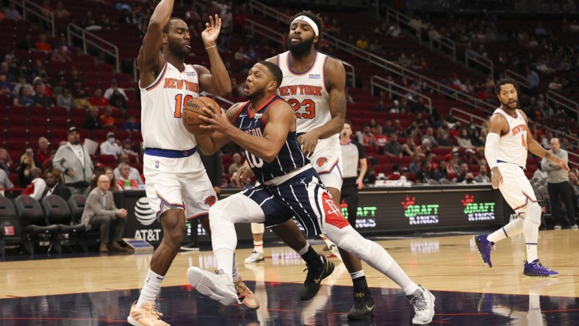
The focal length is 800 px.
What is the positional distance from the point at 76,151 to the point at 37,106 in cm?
346

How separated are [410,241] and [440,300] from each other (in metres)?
8.39

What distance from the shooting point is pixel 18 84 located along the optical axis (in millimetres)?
16531

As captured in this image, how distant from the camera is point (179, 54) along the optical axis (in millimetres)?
5727

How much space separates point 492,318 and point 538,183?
1507 cm

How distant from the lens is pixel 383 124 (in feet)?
74.0

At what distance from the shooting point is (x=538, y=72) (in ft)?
102

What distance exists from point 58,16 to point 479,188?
11478mm

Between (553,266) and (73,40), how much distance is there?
50.3 ft

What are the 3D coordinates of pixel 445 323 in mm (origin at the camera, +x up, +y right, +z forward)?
(-988, 961, 4898)

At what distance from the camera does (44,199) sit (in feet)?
41.9

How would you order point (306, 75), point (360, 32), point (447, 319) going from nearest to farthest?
point (447, 319) → point (306, 75) → point (360, 32)

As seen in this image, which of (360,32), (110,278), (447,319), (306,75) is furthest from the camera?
(360,32)

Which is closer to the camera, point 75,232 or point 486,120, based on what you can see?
point 75,232

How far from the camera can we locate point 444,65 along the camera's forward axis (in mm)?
29672

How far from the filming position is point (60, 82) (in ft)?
56.6

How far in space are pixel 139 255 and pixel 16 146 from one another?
4996 millimetres

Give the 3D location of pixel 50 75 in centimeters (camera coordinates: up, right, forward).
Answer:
(197, -540, 1798)

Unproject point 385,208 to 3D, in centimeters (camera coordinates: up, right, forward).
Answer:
(-94, 196, 1630)

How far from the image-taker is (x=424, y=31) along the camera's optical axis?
1256 inches

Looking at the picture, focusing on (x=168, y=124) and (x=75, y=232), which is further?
(x=75, y=232)

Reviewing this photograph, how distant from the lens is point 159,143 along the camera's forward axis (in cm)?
548

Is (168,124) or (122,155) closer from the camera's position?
(168,124)
